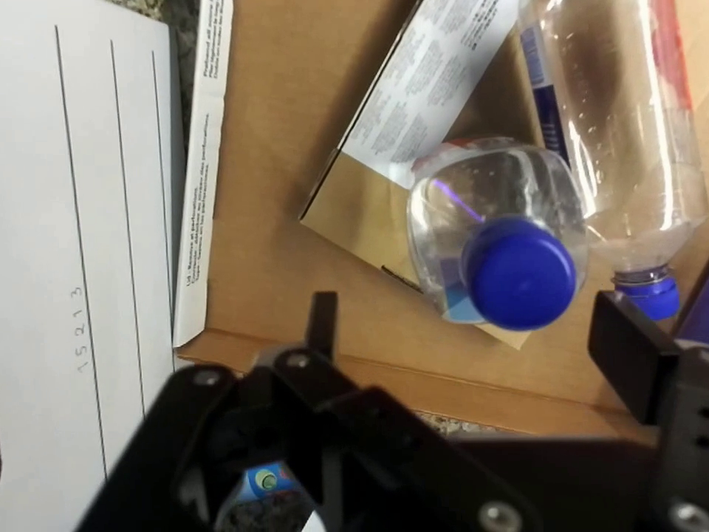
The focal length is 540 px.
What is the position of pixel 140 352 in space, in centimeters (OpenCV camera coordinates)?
(-12.5, 5.1, 32.1)

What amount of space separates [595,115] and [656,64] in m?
0.032

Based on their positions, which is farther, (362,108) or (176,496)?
(362,108)

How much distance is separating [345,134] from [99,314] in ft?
0.544

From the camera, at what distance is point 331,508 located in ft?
0.337

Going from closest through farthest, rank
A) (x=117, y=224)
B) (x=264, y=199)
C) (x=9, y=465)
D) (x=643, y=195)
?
(x=9, y=465), (x=643, y=195), (x=117, y=224), (x=264, y=199)

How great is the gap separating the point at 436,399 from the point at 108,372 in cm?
20.0

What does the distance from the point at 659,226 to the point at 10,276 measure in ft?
0.937

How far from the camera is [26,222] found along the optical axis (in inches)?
8.87

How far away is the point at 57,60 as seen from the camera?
0.782 ft

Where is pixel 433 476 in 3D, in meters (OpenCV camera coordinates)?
(0.011, 0.030, 0.077)

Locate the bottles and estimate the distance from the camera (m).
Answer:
[625,141], 0.256 m

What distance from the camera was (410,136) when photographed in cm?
31.5

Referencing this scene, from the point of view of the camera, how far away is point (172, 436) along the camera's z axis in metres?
0.095

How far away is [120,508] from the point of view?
8.0 cm

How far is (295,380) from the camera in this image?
0.366 ft

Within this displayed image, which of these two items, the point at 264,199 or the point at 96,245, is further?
the point at 264,199

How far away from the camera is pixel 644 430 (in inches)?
13.93
